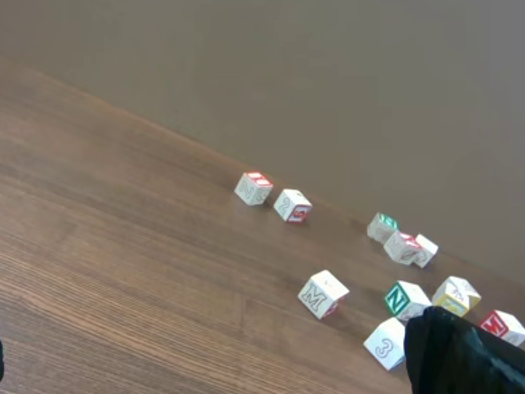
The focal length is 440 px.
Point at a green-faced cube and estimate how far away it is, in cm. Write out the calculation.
Pixel: (406, 301)
Edge pixels: (391, 313), (420, 288)
Size in the image = √((420 − 391)² + (313 − 288)²) = 38 px
True size ≈ 4.1 cm
Depth = focal length × true size ÷ size in the image = 440 × 4.1 ÷ 38 = 47.5 cm
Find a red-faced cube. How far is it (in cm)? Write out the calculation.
Pixel: (294, 207)
Edge pixels: (281, 194), (305, 219)
Size in the image = √((305 − 281)² + (219 − 194)²) = 35 px
True size ≈ 4.4 cm
Depth = focal length × true size ÷ size in the image = 440 × 4.4 ÷ 35 = 55.3 cm
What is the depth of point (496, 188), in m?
0.622
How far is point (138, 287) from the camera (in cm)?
33.7
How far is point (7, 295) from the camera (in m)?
0.284
